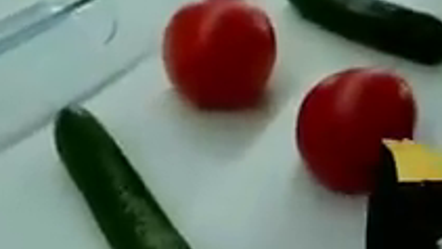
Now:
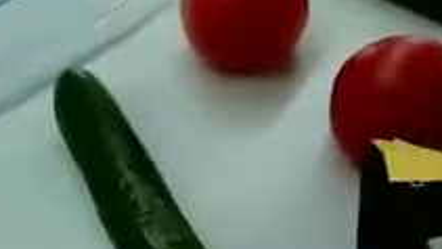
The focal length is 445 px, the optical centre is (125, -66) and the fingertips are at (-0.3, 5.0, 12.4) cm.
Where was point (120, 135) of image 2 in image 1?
[115, 161]
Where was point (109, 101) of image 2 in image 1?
[104, 133]
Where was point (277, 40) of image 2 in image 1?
[249, 80]
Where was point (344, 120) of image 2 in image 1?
[308, 144]
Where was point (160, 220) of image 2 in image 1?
[154, 230]
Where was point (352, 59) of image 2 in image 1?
[314, 91]
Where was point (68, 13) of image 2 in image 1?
[62, 60]
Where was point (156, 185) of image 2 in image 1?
[149, 201]
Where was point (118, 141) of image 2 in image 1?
[114, 166]
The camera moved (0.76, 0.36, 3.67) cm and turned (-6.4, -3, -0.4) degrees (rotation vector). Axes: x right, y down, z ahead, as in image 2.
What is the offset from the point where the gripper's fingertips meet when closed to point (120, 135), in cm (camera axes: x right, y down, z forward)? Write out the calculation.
Same point in image 1: (115, 161)
Lens distortion: too large to triangulate
Estimated depth ≈ 18.2 cm
Right of the camera ≈ -0.3 cm
Down from the camera ≈ 8.9 cm
Offset = (right, down, depth) - fingertips = (-0.3, 8.9, 18.2) - (-0.3, 5.0, 12.4) = (0.0, 3.9, 5.8) cm
Would closing now pinch that exact spot? no
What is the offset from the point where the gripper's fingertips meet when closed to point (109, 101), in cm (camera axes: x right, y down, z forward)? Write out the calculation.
Same point in image 1: (104, 133)
Lens distortion: too large to triangulate
Estimated depth ≈ 20.4 cm
Right of the camera ≈ -0.8 cm
Down from the camera ≈ 8.1 cm
Offset = (right, down, depth) - fingertips = (-0.8, 8.1, 20.4) - (-0.3, 5.0, 12.4) = (-0.5, 3.1, 8.0) cm
Would closing now pinch that exact spot? no
